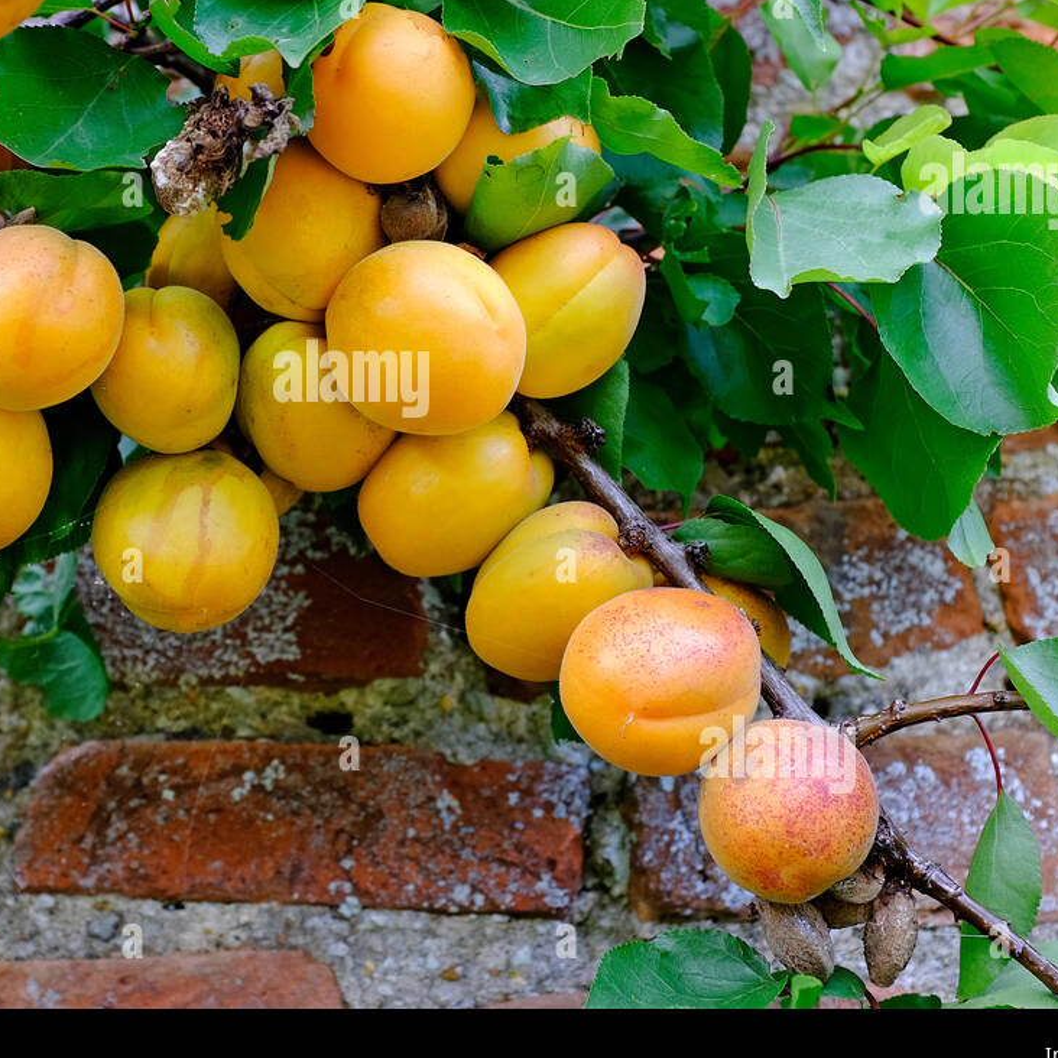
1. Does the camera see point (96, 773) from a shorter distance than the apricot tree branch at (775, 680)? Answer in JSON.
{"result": false}
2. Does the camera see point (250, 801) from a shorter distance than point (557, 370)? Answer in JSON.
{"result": false}
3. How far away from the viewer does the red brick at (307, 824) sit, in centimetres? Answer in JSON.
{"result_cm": 69.5}
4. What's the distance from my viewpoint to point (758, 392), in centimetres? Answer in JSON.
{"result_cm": 64.7}
